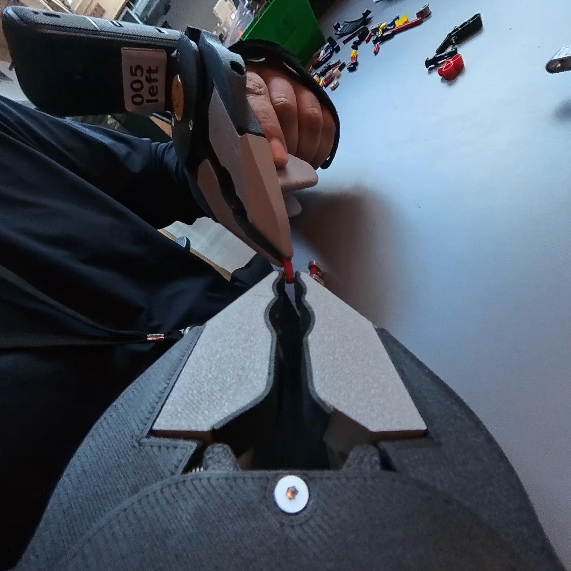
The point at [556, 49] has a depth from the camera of 17 cm.
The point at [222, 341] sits 9 cm from the camera.
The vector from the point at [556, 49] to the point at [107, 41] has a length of 26 cm.
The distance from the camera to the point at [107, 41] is 17 cm.
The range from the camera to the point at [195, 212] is 43 cm.
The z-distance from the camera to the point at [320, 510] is 5 cm.
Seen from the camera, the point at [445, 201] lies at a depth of 17 cm.
